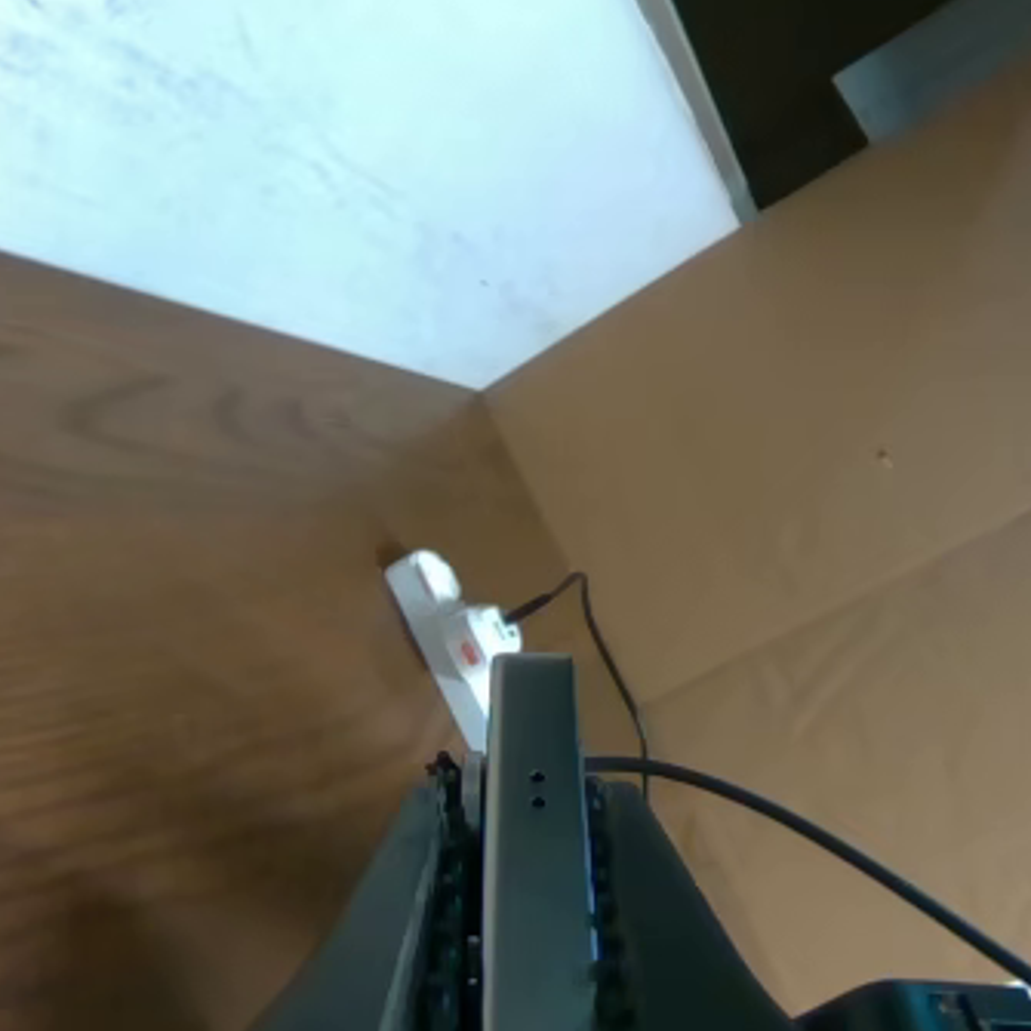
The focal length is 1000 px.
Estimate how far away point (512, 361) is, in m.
1.19
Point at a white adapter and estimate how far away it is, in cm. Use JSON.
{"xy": [463, 635], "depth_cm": 72.9}
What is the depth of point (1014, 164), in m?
1.03
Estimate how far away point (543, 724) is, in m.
0.10
